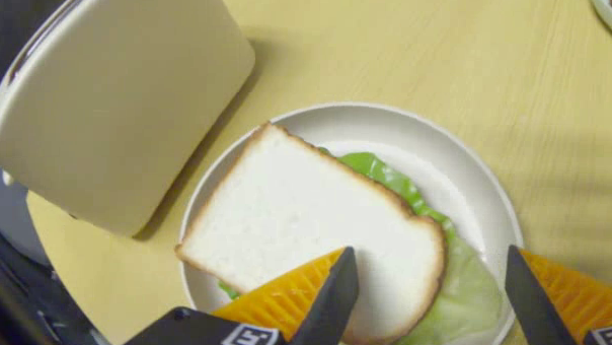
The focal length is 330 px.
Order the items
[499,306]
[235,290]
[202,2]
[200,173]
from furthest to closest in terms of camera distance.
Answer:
[200,173]
[202,2]
[235,290]
[499,306]

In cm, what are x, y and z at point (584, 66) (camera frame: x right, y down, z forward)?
(22.4, -10.0, 18.9)

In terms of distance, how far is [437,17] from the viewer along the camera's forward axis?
265 mm

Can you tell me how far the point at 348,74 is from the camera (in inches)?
10.39

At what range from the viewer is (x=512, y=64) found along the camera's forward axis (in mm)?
215

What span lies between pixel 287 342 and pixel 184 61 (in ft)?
0.74

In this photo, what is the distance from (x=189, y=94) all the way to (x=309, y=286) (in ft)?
0.65

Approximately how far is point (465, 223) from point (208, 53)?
0.23m

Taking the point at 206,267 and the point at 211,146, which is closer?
the point at 206,267

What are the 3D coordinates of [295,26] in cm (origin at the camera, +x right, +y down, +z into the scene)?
(-2.2, -16.9, 32.1)

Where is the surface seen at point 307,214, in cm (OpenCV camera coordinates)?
(0.0, 2.8, 19.8)

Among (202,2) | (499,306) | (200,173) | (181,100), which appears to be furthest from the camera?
(200,173)

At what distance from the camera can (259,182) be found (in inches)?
8.65

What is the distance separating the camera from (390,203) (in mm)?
181

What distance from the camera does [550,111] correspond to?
0.19m

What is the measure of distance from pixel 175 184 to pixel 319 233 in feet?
0.53

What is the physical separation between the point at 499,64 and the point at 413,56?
7.3cm

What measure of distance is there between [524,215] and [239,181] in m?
0.18

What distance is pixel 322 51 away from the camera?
0.29 m

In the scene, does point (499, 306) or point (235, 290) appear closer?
point (499, 306)

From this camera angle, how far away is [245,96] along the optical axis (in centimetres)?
29.5

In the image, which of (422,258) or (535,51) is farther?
(535,51)

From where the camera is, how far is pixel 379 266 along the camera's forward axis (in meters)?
0.17
